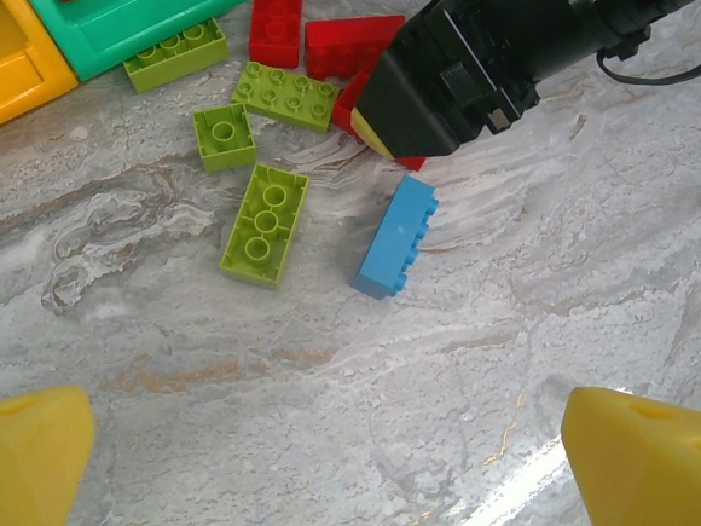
After turning the image a quarter turn counterclockwise, would the lime lego near (x=267, y=224) sit below or above the blue lego near (x=398, y=237)?
a) below
b) above
Answer: a
Setting something down next to the blue lego near (x=398, y=237) but not between the blue lego near (x=398, y=237) and the lime lego near (x=267, y=224), which side of the blue lego near (x=398, y=237) should it go, left or right?
a) right
b) left
Answer: a
